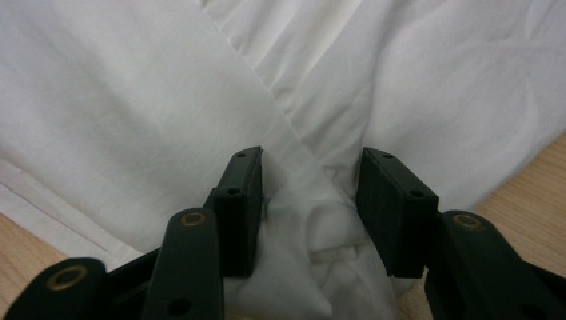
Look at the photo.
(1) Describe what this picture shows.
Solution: A robot gripper is positioned over a crumpled piece of white fabric lying on a light wood-grain surface.
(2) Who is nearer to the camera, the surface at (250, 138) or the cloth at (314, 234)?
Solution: cloth at (314, 234)
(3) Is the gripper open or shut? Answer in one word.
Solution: Open
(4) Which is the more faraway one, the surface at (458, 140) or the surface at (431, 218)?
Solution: surface at (458, 140)
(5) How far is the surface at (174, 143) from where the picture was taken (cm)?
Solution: 14.1
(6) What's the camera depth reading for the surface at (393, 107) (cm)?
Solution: 13.6
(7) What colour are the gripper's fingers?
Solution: Black
